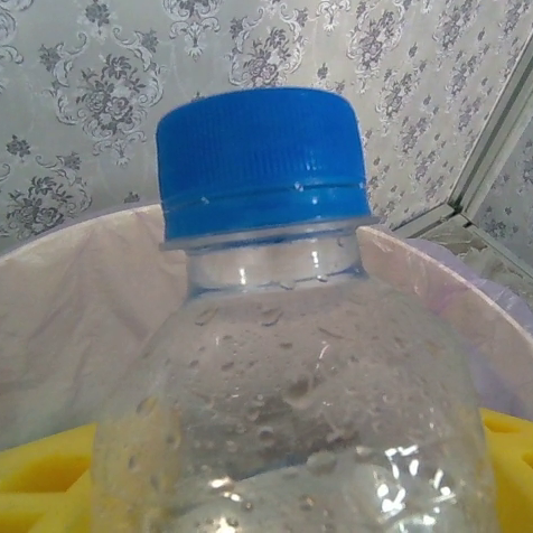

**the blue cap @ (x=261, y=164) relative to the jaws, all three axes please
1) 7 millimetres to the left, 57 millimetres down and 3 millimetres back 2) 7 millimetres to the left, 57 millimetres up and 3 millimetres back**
2

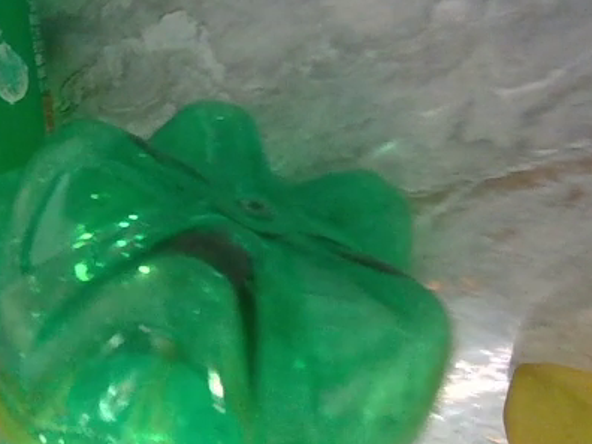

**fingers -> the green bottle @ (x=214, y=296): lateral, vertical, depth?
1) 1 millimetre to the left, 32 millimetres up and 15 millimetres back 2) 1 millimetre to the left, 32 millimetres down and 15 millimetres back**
1

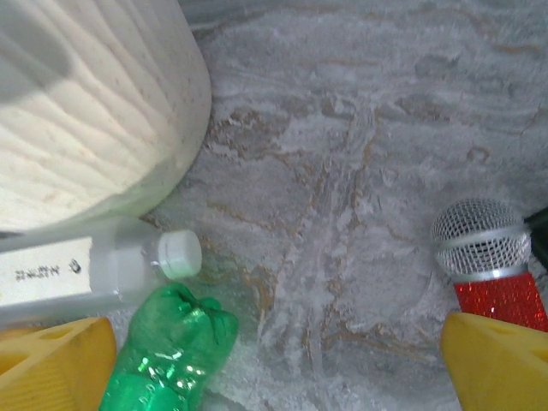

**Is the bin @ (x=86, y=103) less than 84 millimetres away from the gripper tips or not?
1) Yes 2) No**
2

